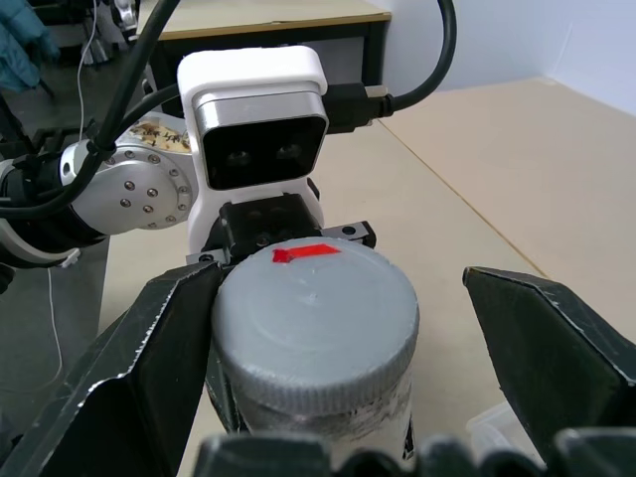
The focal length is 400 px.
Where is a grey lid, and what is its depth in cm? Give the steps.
Position in the image: (314, 333)
Endpoints: (213, 326), (417, 326)
Apparent size = 417 - 213 = 204 px
Real size ≈ 4.5 cm
Distance from the camera = focal length · real size / apparent size = 400 · 4.5 / 204 = 8.8 cm
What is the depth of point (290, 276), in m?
0.097
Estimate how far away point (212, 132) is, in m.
0.118
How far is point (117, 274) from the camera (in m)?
0.369
